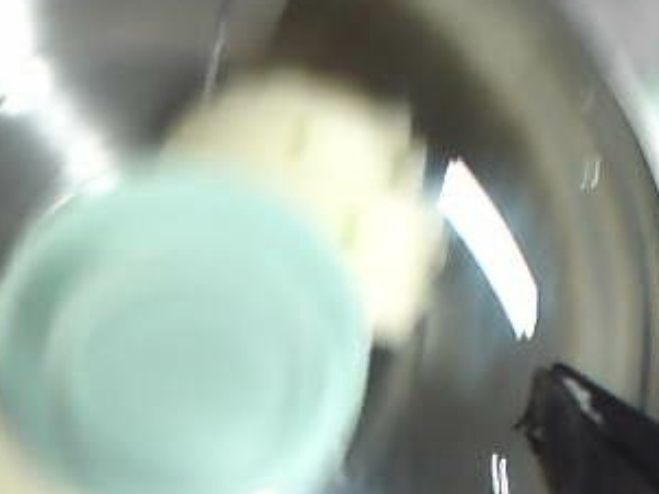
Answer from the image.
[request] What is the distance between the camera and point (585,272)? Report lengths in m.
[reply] Roughly 0.161 m
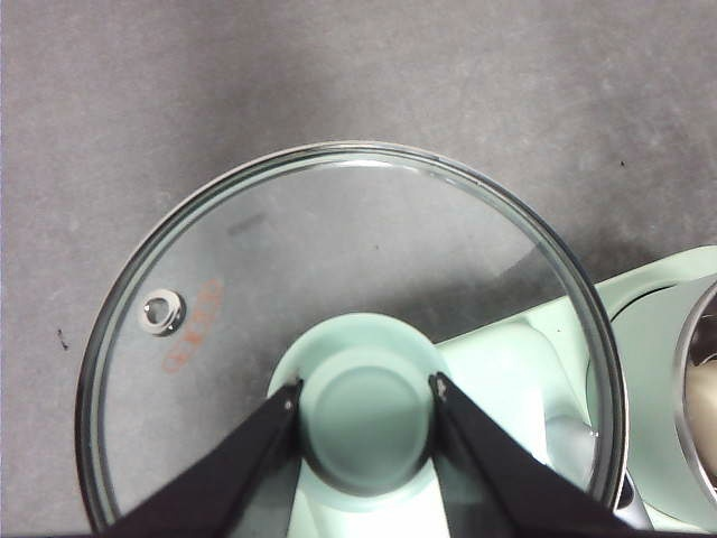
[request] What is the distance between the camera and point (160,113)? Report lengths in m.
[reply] Roughly 0.400 m
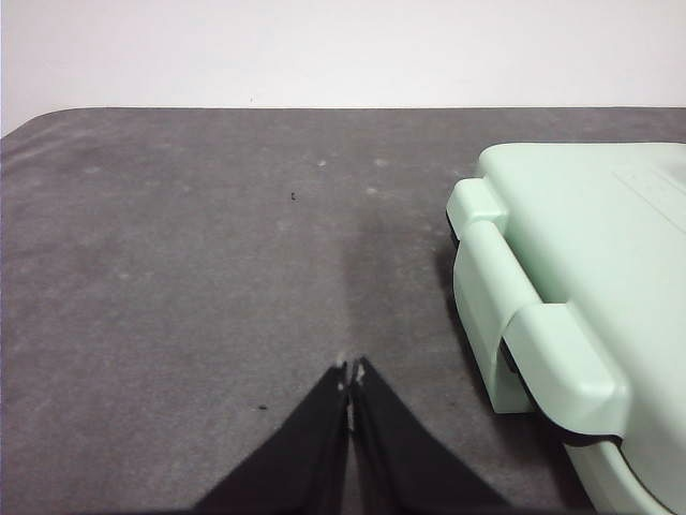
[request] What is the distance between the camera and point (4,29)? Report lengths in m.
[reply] Roughly 0.600 m
